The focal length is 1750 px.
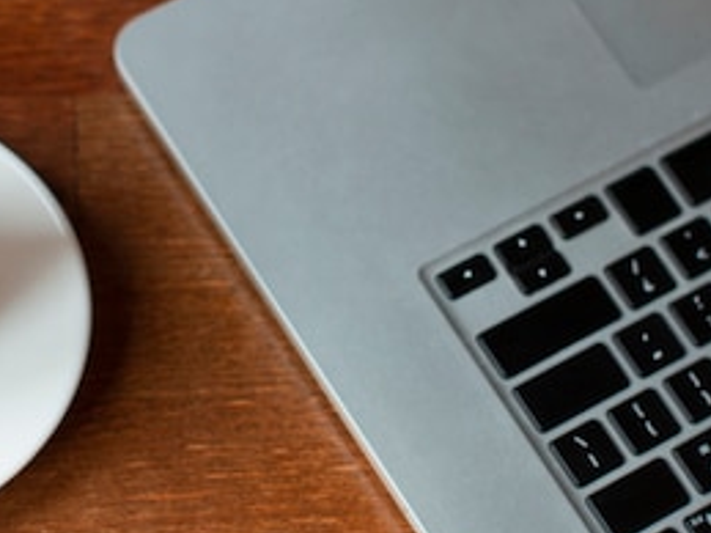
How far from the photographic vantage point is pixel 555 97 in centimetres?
73

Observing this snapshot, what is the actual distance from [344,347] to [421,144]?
9 cm

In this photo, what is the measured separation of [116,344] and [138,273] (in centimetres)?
3

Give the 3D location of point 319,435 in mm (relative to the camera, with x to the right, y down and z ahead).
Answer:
(-14, 67, 698)

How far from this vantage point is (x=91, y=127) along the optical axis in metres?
0.73

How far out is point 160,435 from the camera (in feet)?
2.24

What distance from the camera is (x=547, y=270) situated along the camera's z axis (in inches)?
27.3

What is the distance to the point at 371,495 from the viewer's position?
2.28 feet

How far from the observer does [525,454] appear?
67cm

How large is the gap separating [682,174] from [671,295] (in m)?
0.06

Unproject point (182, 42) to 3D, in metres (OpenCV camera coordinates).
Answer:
(-0.07, -0.09, 0.72)

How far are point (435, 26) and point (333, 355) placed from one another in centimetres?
15

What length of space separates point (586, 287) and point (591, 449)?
64mm

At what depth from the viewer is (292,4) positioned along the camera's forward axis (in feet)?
2.39

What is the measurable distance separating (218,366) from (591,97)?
0.63 feet

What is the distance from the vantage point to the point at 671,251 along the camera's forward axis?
71 centimetres

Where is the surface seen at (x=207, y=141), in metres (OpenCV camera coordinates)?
(-0.06, -0.05, 0.70)

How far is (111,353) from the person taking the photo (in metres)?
0.69
